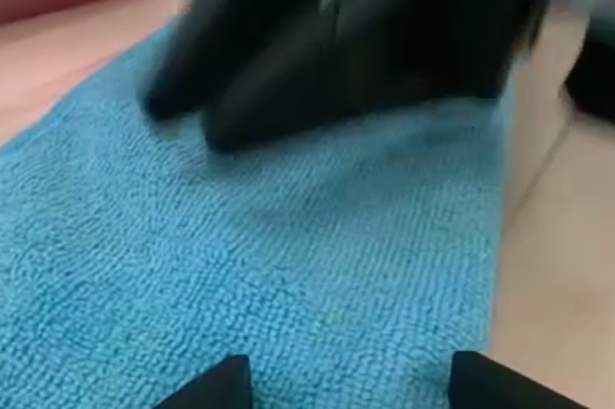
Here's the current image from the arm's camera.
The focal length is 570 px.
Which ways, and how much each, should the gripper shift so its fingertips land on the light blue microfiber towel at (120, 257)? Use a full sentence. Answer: The move that takes the tool tip to the light blue microfiber towel, in its own frame, is 53 mm to the left, 13 mm up and 36 mm forward.
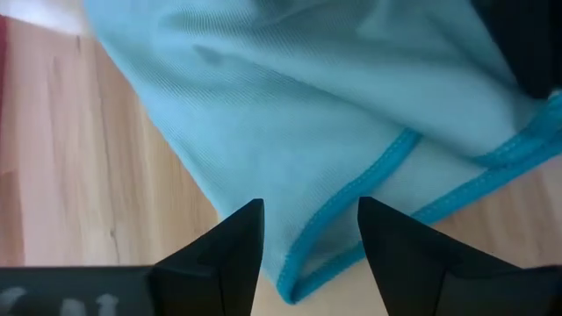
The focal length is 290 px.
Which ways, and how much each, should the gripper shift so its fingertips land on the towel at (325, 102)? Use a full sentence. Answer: The move that takes the tool tip to the towel at (325, 102), in its own frame, is 8 mm to the right, 37 mm up and 29 mm forward.
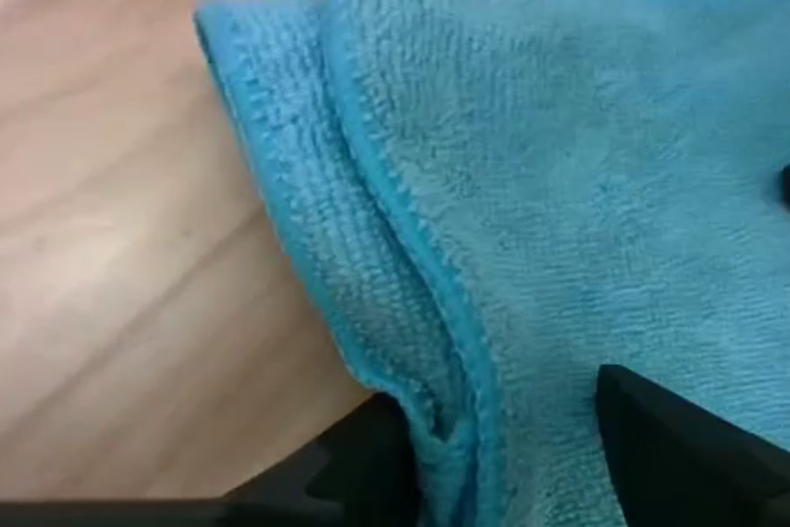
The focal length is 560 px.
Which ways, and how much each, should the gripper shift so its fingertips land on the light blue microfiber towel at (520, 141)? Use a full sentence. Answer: The move that takes the tool tip to the light blue microfiber towel, in its own frame, is 1 mm to the right, 47 mm up and 13 mm forward.
